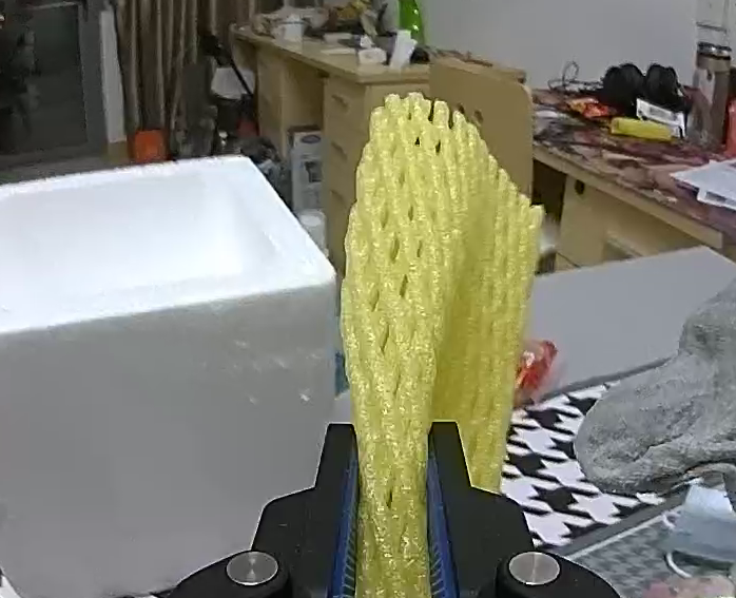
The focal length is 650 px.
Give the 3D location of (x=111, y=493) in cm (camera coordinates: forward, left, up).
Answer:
(25.1, 10.8, -8.2)

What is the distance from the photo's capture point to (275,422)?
26.6 centimetres

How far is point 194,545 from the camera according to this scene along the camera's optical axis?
28.3 centimetres

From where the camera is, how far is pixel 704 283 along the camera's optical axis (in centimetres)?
61.1

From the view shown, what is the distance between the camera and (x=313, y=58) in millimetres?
2097

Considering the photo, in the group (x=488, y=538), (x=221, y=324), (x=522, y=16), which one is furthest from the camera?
(x=522, y=16)

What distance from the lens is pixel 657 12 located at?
4.598ft

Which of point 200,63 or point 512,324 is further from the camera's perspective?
point 200,63

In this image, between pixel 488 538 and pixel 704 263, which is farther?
pixel 704 263

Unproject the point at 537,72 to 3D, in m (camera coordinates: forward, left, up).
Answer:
(1.906, -0.530, 0.710)

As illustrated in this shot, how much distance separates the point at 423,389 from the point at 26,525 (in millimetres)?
218

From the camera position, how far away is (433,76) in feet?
4.410

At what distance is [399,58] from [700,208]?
4.150 feet

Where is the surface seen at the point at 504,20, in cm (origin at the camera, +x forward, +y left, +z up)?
(200.4, -45.4, 93.1)

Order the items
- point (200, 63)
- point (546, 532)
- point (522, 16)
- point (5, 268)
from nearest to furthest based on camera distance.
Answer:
point (5, 268)
point (546, 532)
point (522, 16)
point (200, 63)

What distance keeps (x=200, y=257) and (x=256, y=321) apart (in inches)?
6.28

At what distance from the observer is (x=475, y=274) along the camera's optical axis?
0.142m

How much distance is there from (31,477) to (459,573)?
0.215 meters

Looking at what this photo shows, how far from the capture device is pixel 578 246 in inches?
42.59

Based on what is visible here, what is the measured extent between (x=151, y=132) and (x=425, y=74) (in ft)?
6.041

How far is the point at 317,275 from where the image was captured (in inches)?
9.70

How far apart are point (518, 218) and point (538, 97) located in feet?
4.787

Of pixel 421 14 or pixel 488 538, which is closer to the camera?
pixel 488 538
